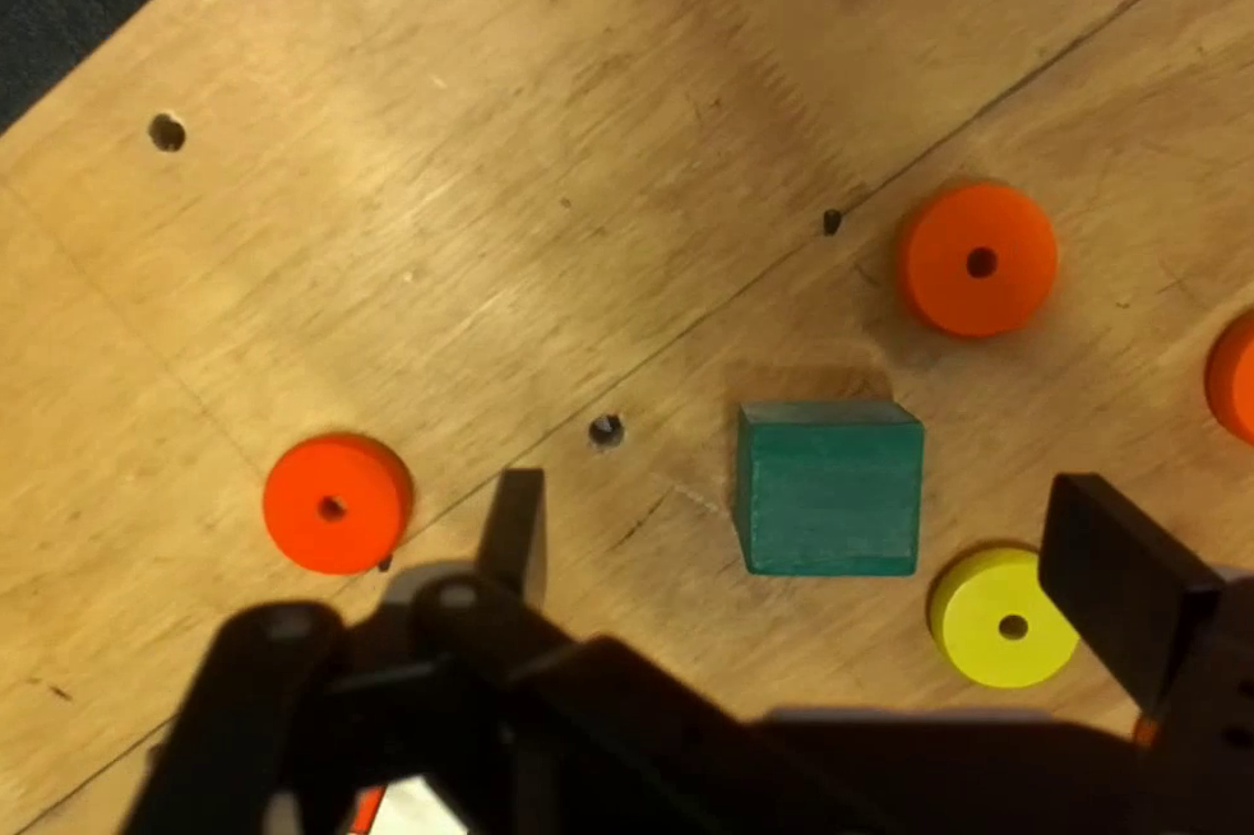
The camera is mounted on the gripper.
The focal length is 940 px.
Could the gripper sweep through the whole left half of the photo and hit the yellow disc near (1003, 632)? No.
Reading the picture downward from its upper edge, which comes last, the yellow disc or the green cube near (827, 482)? The yellow disc.
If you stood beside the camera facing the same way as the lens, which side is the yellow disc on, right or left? Right.
